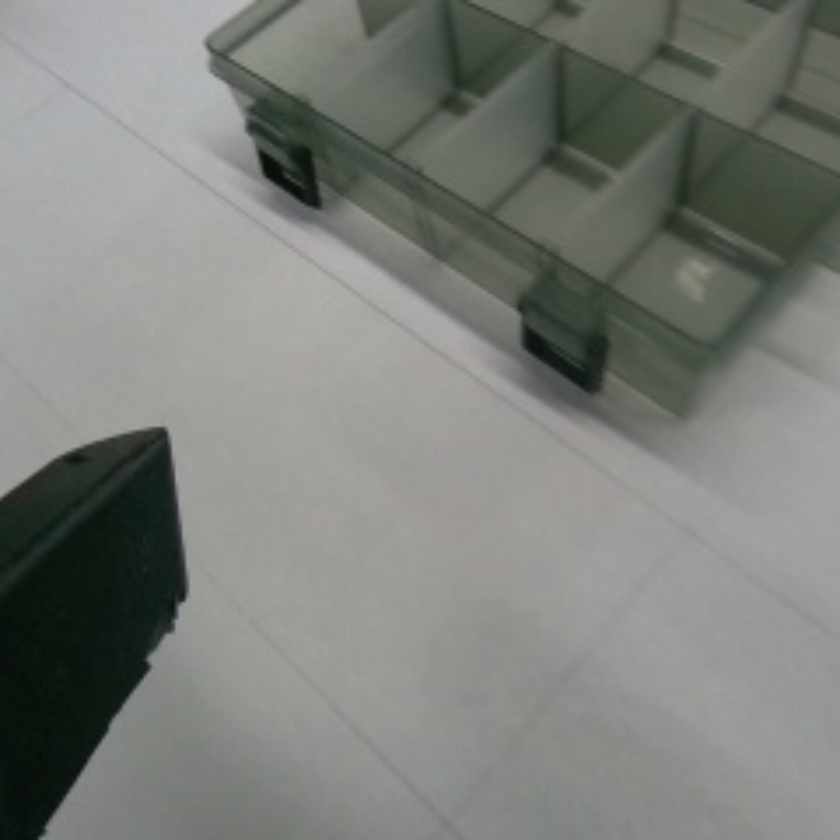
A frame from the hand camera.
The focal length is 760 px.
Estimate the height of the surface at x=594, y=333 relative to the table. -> Its height is 1.2 inches.
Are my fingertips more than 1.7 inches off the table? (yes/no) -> Yes.
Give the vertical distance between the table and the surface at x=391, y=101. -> It's 0.8 inches up.
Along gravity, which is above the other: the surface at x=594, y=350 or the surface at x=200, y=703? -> It's the surface at x=594, y=350.
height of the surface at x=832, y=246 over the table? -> It's 1.5 inches up.
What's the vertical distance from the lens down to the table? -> The camera is at 7.7 inches.
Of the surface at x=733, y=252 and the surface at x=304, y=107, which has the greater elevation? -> The surface at x=304, y=107 is higher.
